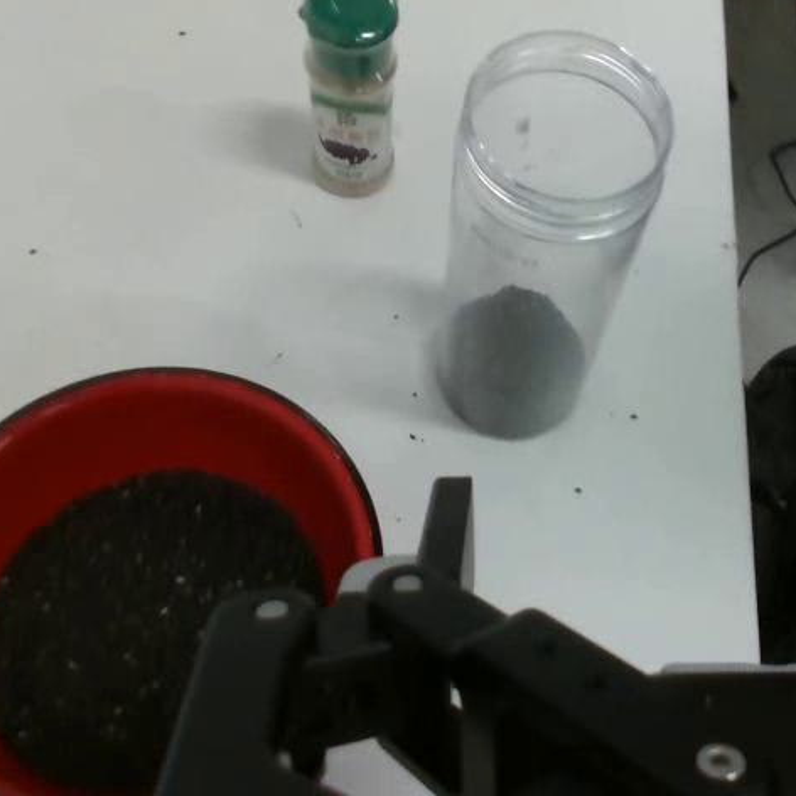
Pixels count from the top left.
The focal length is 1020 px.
How wide do my fingers need to spread to hold the jar, in centimeters?

6.0 centimetres

How far back from the lens is the jar, in centimeters?

30.4 centimetres

How far away from the viewer does the bowl sit, in centimeters?

38.3 centimetres

